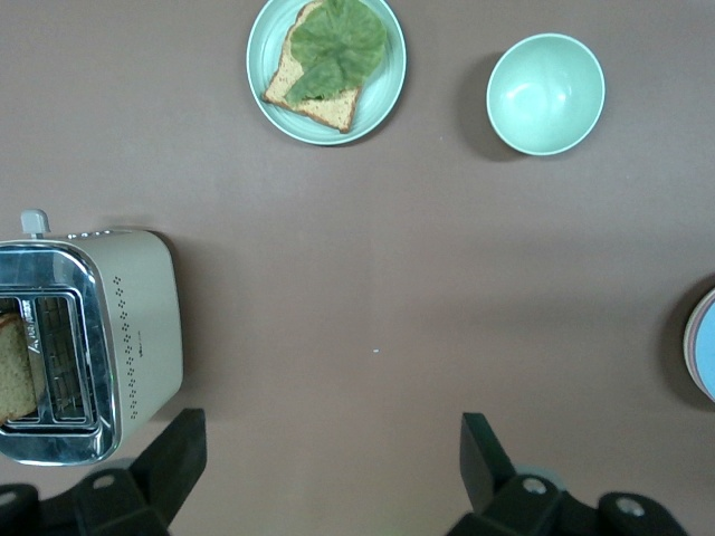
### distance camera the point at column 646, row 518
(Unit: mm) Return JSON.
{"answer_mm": 91}

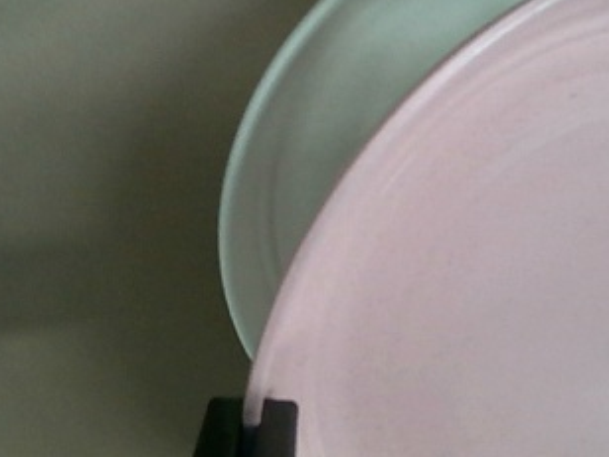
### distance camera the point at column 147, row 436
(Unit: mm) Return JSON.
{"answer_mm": 263}

